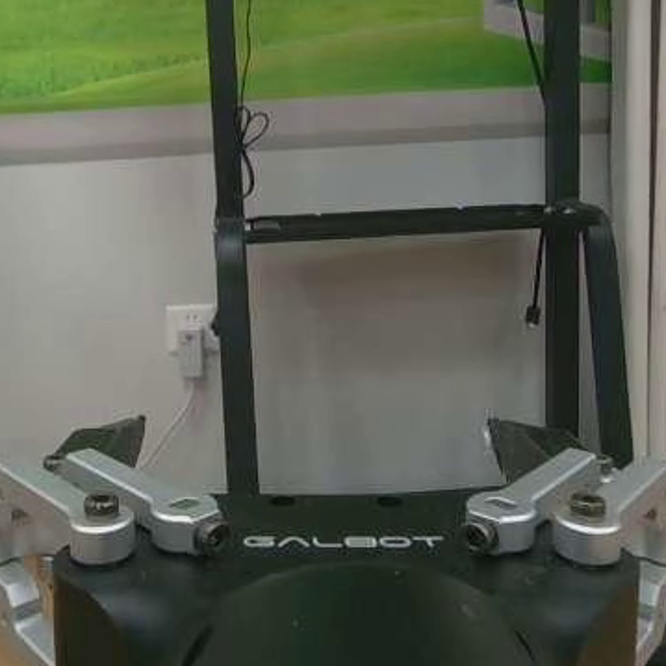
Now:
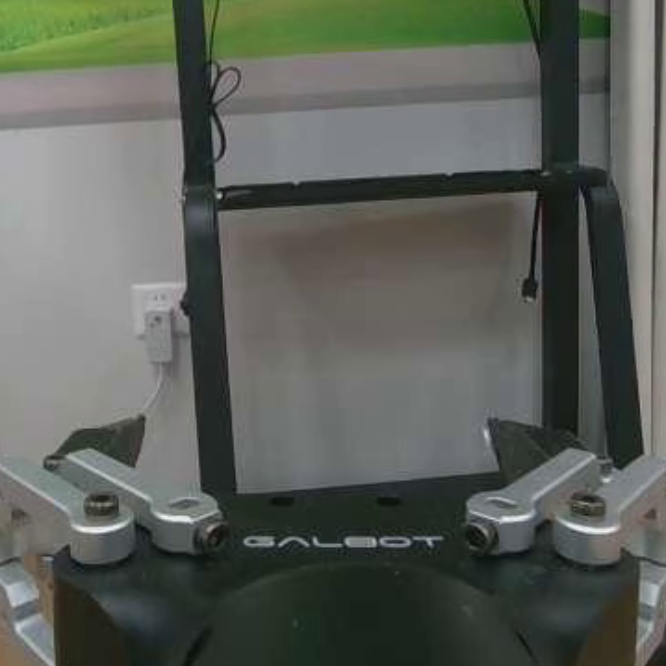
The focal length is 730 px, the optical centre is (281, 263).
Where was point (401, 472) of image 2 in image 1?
[413, 484]
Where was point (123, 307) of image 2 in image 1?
[157, 327]
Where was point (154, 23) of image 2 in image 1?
[191, 67]
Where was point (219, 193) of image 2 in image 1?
[248, 225]
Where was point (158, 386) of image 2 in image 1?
[189, 400]
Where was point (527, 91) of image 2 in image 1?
[533, 131]
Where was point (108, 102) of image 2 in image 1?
[147, 139]
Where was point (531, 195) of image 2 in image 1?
[535, 232]
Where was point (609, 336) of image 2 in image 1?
[603, 362]
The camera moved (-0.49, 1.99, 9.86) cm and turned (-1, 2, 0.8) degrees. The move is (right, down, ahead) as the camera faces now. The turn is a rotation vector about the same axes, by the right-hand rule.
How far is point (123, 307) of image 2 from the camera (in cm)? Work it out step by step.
Same point in image 1: (157, 327)
Lens distortion: small
With the camera's turn undone = (157, 327) rotated by (1, -2, -0.8) degrees = (132, 316)
Shift in x = 132 - 123 = 9 px, too small to triangulate
Depth ≈ 118.6 cm
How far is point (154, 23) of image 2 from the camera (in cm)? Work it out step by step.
Same point in image 1: (191, 67)
Lens distortion: small
With the camera's turn undone = (191, 67) rotated by (1, -2, -0.8) degrees = (162, 54)
Shift in y = 54 - 23 = 31 px
Pixels from centre = 54 - 263 = -209 px
Depth = (focal length · move down - pixels from centre · move ahead) / shift = (730 · 1.99 - (-209) · 9.86) / 31 = (1452.7 - (-2060.74)) / 31 = 3513.44 / 31 = 113.3 cm
